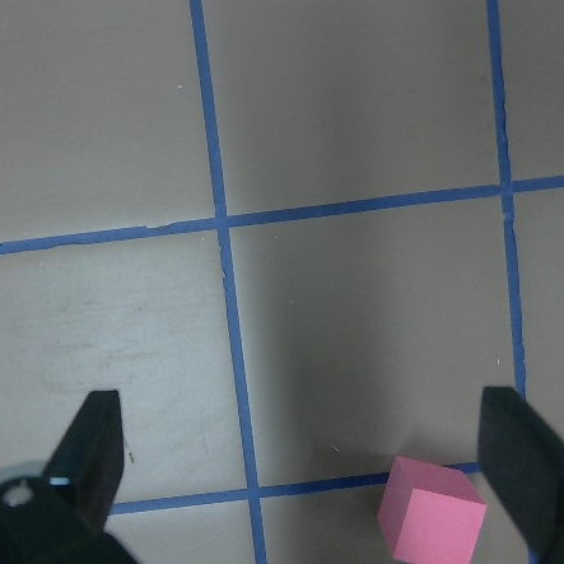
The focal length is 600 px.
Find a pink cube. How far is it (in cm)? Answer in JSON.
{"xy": [432, 507], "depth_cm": 45.3}
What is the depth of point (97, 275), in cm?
50.0
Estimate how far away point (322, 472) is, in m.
0.514
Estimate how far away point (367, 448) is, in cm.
51.2
